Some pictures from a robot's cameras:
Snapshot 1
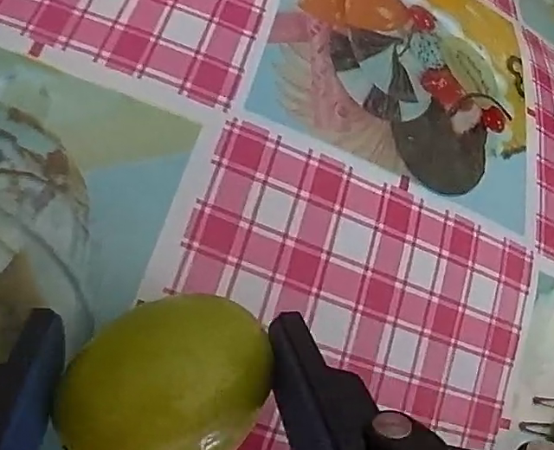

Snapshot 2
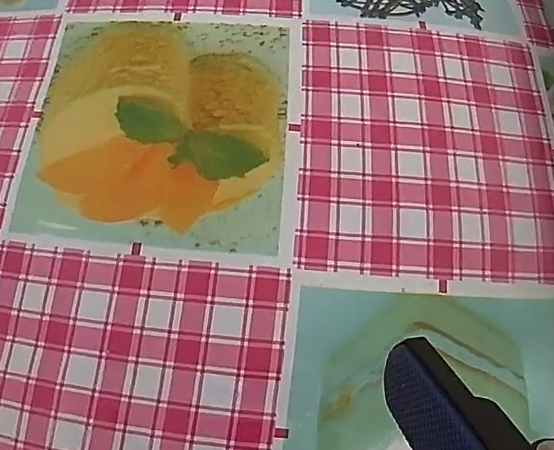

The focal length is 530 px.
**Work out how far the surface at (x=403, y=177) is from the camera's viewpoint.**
21.9 cm.

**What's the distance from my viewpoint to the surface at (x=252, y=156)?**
21.9 cm.

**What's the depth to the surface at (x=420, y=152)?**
22.3 cm.

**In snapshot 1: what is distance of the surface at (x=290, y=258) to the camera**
15.0 cm.

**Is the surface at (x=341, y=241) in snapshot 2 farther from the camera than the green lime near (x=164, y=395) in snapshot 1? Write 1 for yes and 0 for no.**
1

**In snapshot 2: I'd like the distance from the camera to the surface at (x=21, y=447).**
17.3 cm.

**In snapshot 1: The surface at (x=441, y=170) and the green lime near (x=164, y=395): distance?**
12.3 cm.

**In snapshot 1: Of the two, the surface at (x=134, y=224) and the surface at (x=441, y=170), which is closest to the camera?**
The surface at (x=134, y=224).

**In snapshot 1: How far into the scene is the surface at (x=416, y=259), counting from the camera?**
16.5 cm.

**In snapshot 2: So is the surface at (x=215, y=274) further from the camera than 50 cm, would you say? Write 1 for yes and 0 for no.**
0

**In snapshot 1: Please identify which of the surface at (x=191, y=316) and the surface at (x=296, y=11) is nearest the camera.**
The surface at (x=191, y=316).

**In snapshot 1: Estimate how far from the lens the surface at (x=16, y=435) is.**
7.7 cm.

